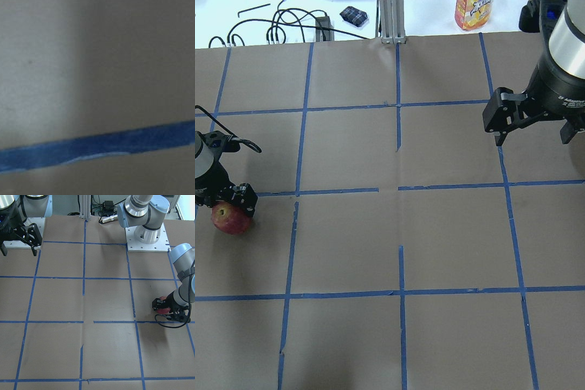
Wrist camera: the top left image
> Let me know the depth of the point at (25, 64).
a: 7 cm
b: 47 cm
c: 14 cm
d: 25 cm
c
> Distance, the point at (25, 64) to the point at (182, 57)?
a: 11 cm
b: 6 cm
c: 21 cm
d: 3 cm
b
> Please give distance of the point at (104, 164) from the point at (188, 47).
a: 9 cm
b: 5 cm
b
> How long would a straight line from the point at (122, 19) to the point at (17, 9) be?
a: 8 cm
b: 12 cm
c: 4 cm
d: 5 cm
c
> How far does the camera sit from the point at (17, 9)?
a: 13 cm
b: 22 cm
a
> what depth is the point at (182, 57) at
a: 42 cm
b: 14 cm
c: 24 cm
b
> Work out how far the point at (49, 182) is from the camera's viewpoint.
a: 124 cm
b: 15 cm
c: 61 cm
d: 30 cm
b
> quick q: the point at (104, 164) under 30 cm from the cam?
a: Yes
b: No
a
